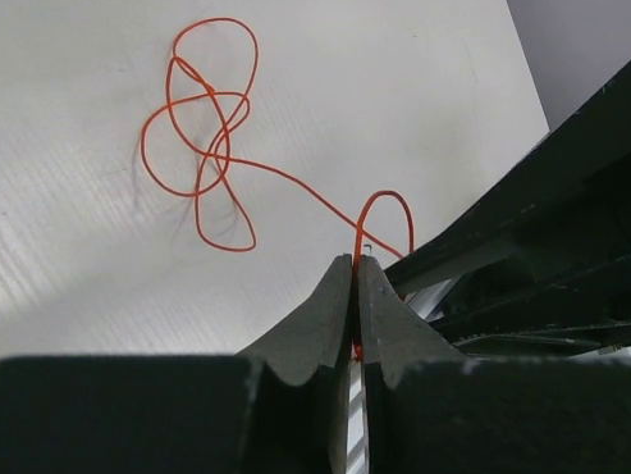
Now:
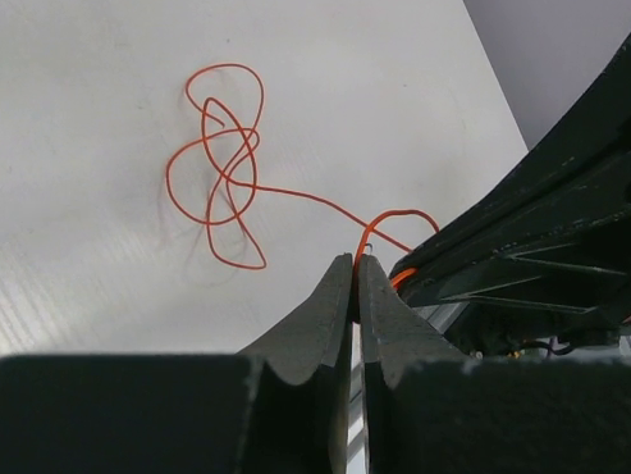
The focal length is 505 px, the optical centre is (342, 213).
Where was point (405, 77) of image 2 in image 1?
[415, 33]
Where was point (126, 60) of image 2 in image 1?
[104, 14]
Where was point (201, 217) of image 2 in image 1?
[181, 189]
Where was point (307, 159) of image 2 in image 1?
[303, 126]
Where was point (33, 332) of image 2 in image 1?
[2, 316]
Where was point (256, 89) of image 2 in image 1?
[250, 47]
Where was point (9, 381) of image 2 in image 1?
on the gripper
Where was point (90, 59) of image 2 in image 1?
[62, 13]
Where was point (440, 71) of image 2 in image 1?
[454, 25]
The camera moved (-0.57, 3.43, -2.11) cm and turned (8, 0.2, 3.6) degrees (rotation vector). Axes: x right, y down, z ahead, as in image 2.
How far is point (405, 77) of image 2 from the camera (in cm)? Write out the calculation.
Same point in image 1: (415, 33)
Lens distortion: small
With the camera's turn undone = (415, 33) rotated by (-8, -0.2, -3.6) degrees = (402, 105)
Shift in y = 105 - 77 = 28 px
Pixels from centre = 105 - 213 = -108 px
Depth = (focal length · move down - pixels from centre · move ahead) / shift = (505 · 3.43 - (-108) · (-2.11)) / 28 = (1732.15 - 227.88) / 28 = 1504.27 / 28 = 53.7 cm
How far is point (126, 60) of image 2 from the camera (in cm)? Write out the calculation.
Same point in image 1: (104, 14)
Lens distortion: small
With the camera's turn undone = (104, 14) rotated by (-8, -0.2, -3.6) degrees = (102, 106)
Shift in y = 106 - 60 = 46 px
Pixels from centre = 106 - 213 = -107 px
Depth = (focal length · move down - pixels from centre · move ahead) / shift = (505 · 3.43 - (-107) · (-2.11)) / 46 = (1732.15 - 225.77) / 46 = 1506.38 / 46 = 32.7 cm
